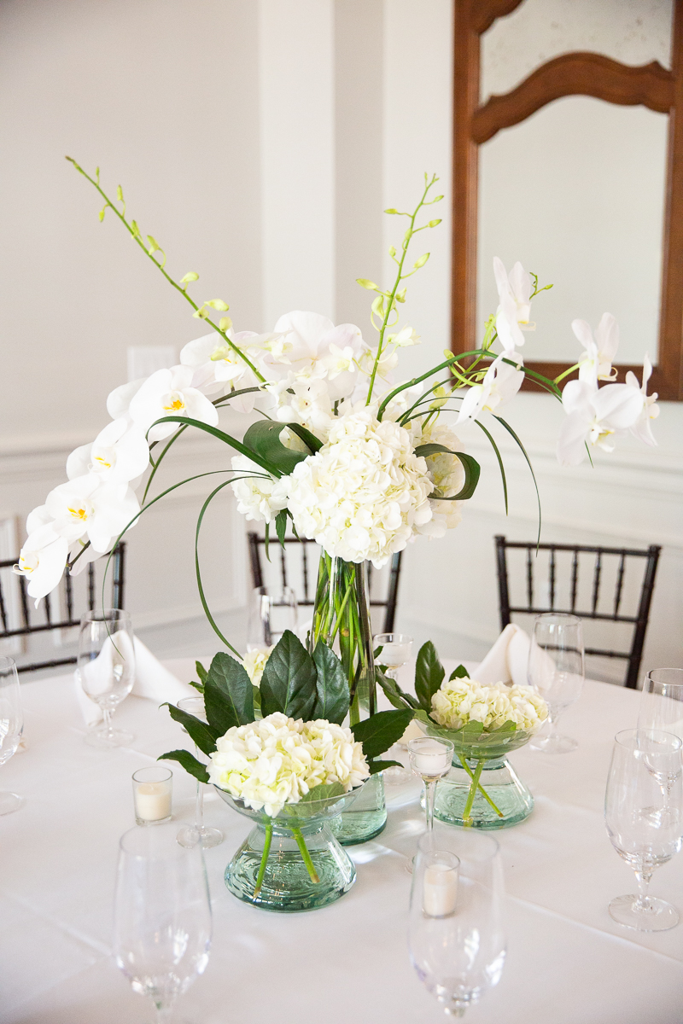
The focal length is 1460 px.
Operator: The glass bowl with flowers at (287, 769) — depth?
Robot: Approx. 134.9 cm.
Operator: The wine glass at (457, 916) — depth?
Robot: Approx. 115.3 cm.
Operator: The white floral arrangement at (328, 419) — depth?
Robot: Approx. 145.9 cm.
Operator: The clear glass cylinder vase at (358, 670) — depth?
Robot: Approx. 155.5 cm.
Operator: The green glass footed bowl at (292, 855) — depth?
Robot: Approx. 144.6 cm.
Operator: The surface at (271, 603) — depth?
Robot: Approx. 193.3 cm.
